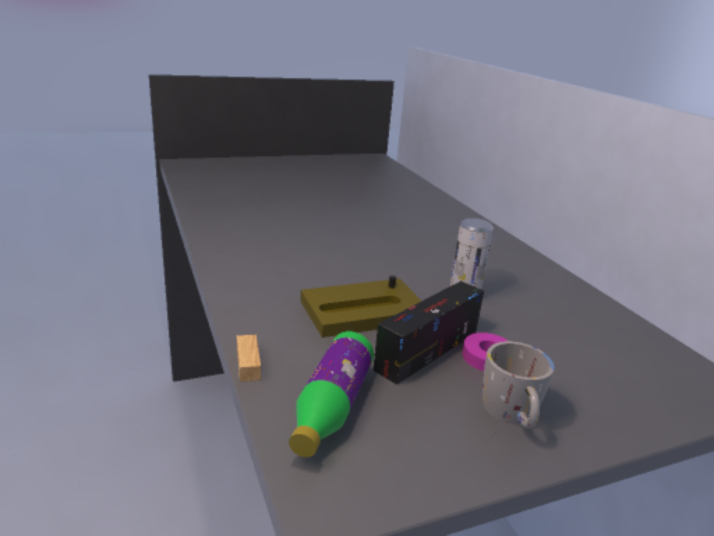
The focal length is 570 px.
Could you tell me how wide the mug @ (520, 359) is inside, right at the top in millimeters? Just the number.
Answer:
70
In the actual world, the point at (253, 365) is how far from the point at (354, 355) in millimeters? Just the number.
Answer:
130
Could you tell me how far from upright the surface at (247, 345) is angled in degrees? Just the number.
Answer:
90
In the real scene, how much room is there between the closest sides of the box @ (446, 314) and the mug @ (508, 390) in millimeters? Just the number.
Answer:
83
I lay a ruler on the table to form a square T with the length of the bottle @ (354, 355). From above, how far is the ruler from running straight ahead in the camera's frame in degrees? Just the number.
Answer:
74
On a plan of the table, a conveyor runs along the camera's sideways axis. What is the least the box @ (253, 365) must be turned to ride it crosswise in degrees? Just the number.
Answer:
16
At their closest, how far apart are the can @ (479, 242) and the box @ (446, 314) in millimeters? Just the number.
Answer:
69
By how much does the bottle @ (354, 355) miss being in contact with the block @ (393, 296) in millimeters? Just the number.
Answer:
66
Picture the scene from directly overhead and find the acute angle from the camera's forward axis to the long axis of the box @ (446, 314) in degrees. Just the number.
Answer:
41
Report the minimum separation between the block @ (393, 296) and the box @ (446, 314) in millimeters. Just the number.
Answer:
26
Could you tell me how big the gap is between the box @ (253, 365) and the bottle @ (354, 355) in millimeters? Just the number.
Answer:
71
